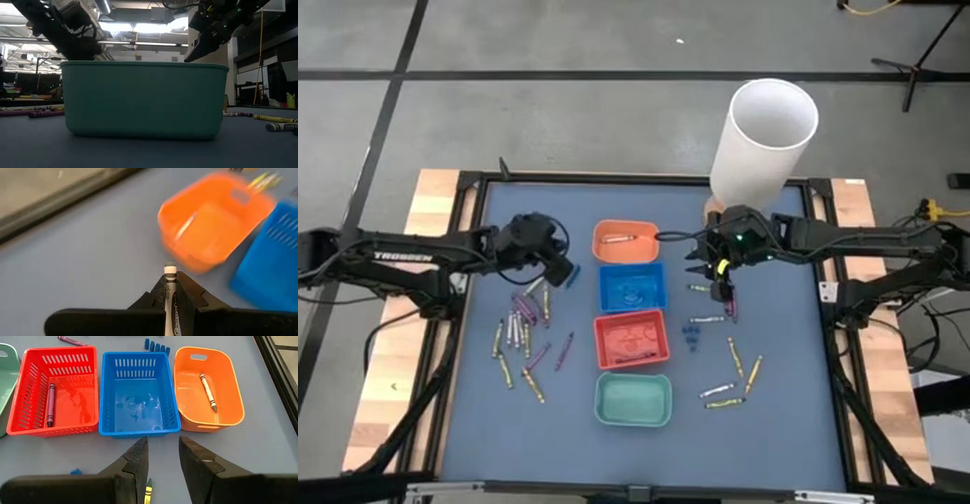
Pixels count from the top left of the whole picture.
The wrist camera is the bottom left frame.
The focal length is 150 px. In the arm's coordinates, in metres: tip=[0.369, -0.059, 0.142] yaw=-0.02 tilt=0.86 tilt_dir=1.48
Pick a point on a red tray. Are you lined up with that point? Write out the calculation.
Red tray: at (50, 403)
Where the gripper would land if it went straight down: (147, 476)
Error right in the image: about -0.171 m
Error up in the image: about 0.113 m
Image right, in the arm's axes = (cos(yaw), sin(yaw)) = (cos(-0.02), sin(-0.02)) = (1.000, -0.020)
Image up, in the arm's axes = (-sin(yaw), cos(yaw)) = (0.020, 1.000)
Move = error right * image right + error up * image up = -0.171 * (1.000, -0.020) + 0.113 * (0.020, 1.000) = (-0.169, 0.116) m
New position = tip + move = (0.369, -0.059) + (-0.169, 0.116) = (0.200, 0.057) m
Length of the move = sqrt((-0.169)^2 + 0.116^2) = 0.205 m
Lined up (within 0.02 m)? 0.205 >= 0.02, so no
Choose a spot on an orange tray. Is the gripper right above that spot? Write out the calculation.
Orange tray: at (193, 406)
Where the gripper would land if it went straight down: (147, 476)
Error right in the image: about 0.086 m
Error up in the image: about 0.129 m
Image right, in the arm's axes = (cos(yaw), sin(yaw)) = (cos(-0.02), sin(-0.02)) = (1.000, -0.020)
Image up, in the arm's axes = (-sin(yaw), cos(yaw)) = (0.020, 1.000)
Move = error right * image right + error up * image up = 0.086 * (1.000, -0.020) + 0.129 * (0.020, 1.000) = (0.089, 0.127) m
New position = tip + move = (0.369, -0.059) + (0.089, 0.127) = (0.458, 0.068) m
Length of the move = sqrt(0.089^2 + 0.127^2) = 0.155 m
Lined up (within 0.02 m)? 0.155 >= 0.02, so no
